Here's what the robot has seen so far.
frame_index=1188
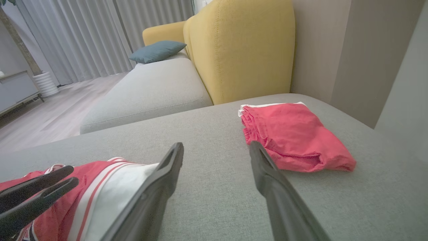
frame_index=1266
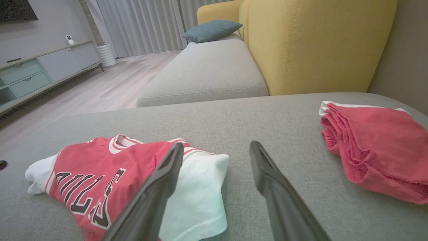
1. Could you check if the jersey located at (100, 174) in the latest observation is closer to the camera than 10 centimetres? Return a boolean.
false
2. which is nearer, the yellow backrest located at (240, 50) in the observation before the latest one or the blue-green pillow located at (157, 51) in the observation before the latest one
the yellow backrest
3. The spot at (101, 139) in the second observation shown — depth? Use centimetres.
34.0 centimetres
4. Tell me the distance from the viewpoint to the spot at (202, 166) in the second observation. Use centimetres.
20.2 centimetres
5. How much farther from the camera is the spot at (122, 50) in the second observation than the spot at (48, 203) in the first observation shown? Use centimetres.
350.7 centimetres
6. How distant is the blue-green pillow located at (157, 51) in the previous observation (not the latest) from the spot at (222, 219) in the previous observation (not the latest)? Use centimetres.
174.3 centimetres
